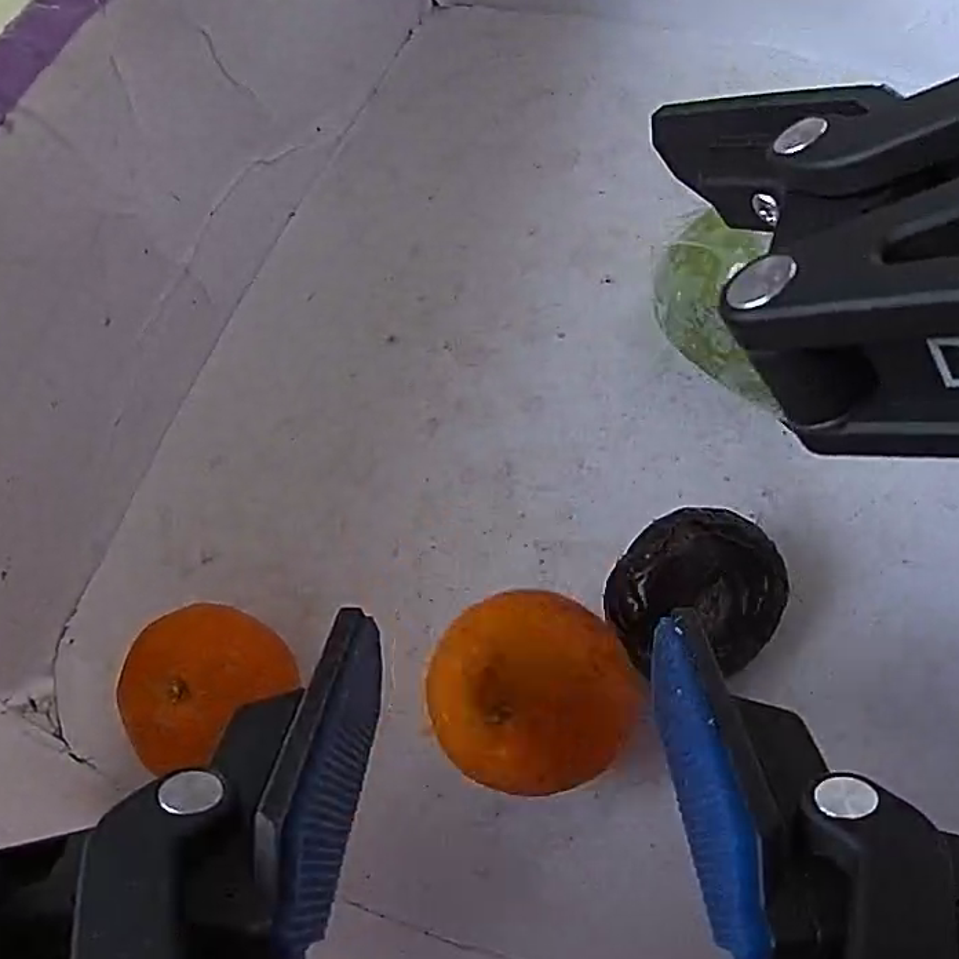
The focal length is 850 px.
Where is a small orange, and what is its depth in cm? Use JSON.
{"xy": [532, 691], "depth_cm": 15.2}
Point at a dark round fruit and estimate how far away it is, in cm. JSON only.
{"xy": [700, 560], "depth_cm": 16.8}
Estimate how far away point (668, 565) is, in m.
0.17
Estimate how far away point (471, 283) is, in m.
0.23
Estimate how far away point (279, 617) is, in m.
0.19
